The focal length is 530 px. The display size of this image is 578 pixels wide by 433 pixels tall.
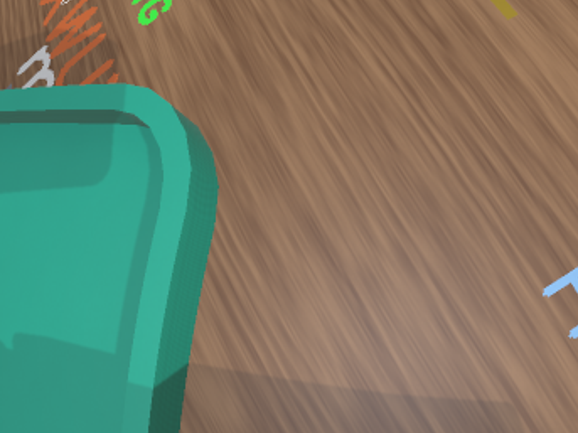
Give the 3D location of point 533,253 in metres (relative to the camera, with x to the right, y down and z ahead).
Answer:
(0.044, 0.006, 0.089)

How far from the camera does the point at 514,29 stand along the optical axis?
10.1 centimetres

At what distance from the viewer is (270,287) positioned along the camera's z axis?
4.13 inches

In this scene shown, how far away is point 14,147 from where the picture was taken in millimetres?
140

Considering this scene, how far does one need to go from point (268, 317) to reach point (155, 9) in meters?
0.09

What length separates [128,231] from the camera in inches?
4.60

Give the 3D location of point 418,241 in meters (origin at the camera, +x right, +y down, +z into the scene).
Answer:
(0.024, 0.005, 0.097)

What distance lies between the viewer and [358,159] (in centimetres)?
10.5

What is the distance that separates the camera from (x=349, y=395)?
0.09 metres

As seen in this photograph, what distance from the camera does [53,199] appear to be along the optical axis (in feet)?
0.42

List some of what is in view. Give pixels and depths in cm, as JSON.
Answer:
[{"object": "tray", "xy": [26, 378], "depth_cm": 12.0}]

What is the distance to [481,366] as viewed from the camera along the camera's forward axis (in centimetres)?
8.7
